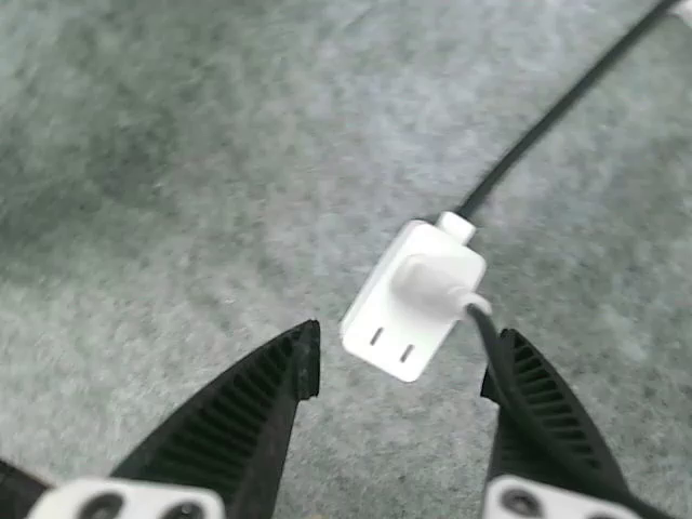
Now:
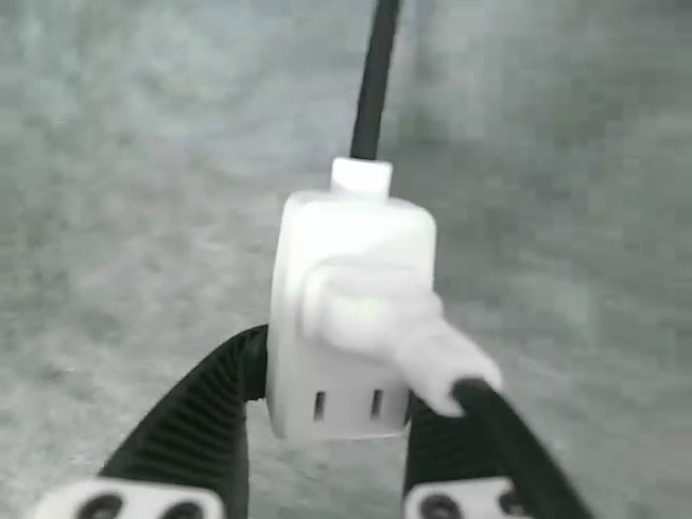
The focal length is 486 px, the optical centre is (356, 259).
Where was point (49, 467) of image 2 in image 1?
[160, 384]
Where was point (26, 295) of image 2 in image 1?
[224, 232]
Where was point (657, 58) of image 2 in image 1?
out of view
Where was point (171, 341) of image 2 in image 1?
[319, 300]
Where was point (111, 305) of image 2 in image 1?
[287, 259]
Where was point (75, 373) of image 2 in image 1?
[229, 306]
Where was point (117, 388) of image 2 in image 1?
[257, 328]
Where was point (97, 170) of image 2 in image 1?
[328, 157]
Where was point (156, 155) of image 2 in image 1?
[374, 159]
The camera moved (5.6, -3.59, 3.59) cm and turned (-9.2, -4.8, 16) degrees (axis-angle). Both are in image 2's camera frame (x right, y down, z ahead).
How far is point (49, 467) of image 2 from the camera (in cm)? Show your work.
Match in image 1: (160, 384)
Lens distortion: small
With the camera's turn undone = (160, 384) rotated by (9.2, 4.8, -16) degrees = (240, 342)
Shift in x = 240 - 49 = 191 px
Pixels from centre = 240 - 356 = -116 px
Depth = (focal length * move right - pixels from centre * move ahead) / shift = (486 * 5.6 - (-116) * 3.59) / 191 = (2721.6 - (-416.44)) / 191 = 3138.04 / 191 = 16.4 cm
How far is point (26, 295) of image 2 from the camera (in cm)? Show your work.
Match in image 1: (224, 232)
Lens distortion: small
With the camera's turn undone = (224, 232) rotated by (9.2, 4.8, -16) degrees = (252, 187)
Shift in x = 252 - 26 = 226 px
Pixels from centre = 252 - 356 = -104 px
Depth = (focal length * move right - pixels from centre * move ahead) / shift = (486 * 5.6 - (-104) * 3.59) / 226 = (2721.6 - (-373.36)) / 226 = 3094.96 / 226 = 13.7 cm
